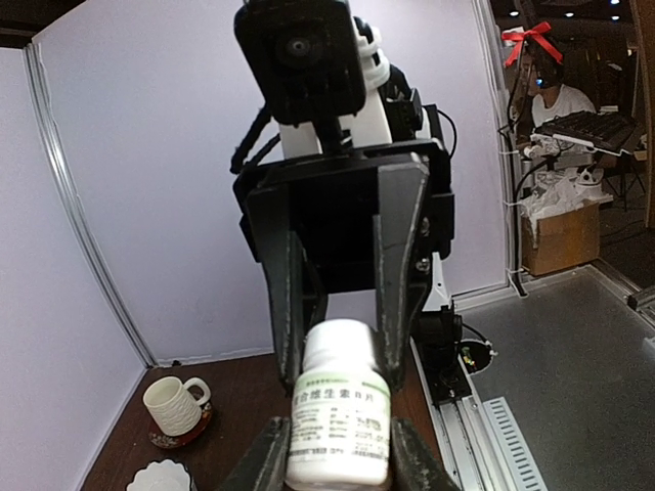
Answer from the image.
Prompt: What's the depth to the bottle? Roughly is fine. Say it as you would aloud.
Response: Eight centimetres

